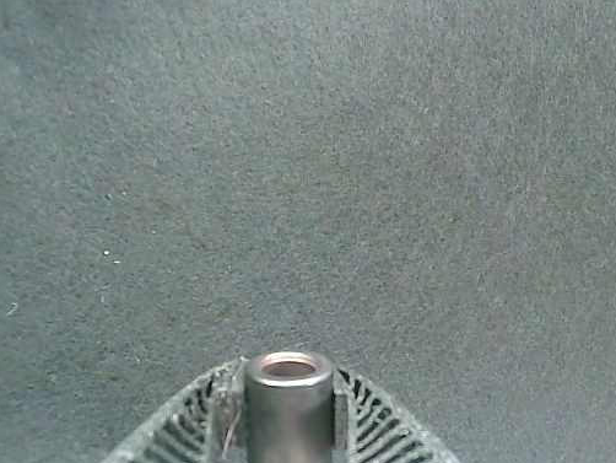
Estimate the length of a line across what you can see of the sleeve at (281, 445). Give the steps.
Actual size ≈ 2.0 cm
Opposite edges: (246, 445), (334, 445)
Size in the image = 334 − 246 = 88 px
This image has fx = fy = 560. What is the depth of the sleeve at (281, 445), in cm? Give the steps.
Depth = focal length × actual size ÷ size in the image = 560 × 2.0 ÷ 88 = 12.7 cm
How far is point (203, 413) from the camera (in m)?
0.11
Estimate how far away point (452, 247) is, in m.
0.22
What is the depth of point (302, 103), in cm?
21.1
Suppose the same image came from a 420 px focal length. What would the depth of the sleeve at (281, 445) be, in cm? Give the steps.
Depth = focal length × actual size ÷ size in the image = 420 × 2.0 ÷ 88 = 9.5 cm
